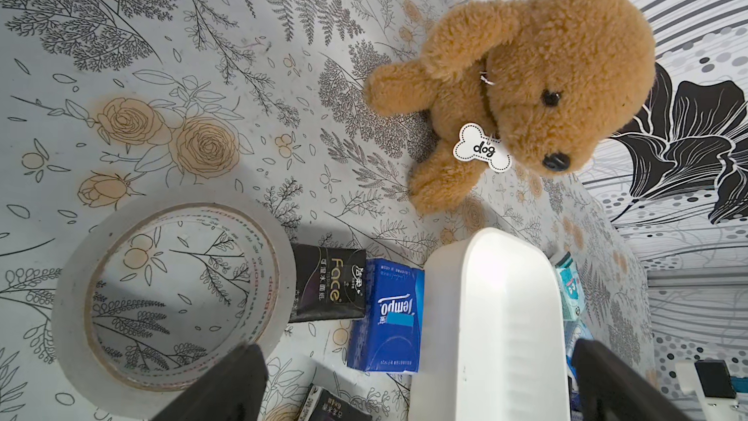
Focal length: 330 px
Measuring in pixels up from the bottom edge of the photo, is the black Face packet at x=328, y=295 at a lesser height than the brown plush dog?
yes
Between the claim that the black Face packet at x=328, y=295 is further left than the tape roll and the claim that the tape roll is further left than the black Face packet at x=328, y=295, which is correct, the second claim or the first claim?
the second claim
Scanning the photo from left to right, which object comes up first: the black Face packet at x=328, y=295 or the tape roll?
the tape roll
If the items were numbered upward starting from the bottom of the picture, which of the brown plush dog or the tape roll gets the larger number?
the brown plush dog
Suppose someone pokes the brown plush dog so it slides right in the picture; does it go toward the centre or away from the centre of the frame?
away from the centre
